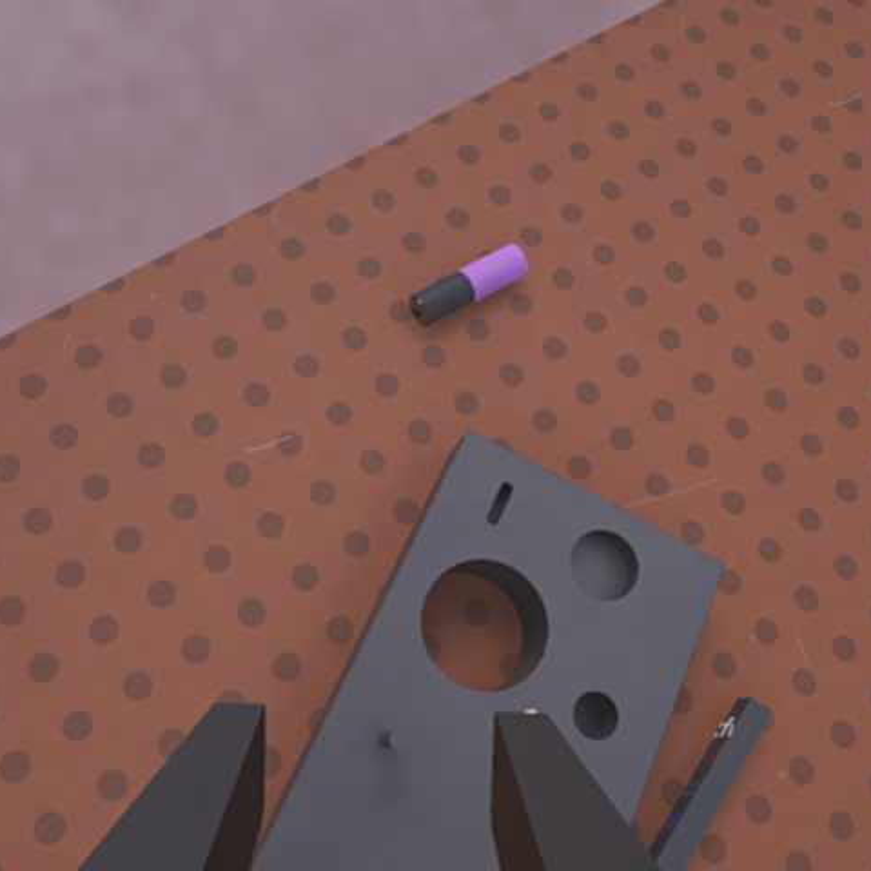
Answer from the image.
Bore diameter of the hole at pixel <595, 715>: 1.6 cm
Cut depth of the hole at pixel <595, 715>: 1.6 cm
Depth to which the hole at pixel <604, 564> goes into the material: 1.0 cm
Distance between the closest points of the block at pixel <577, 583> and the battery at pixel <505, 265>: 5.1 cm
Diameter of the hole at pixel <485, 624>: 4.5 cm
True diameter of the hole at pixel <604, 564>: 2.6 cm
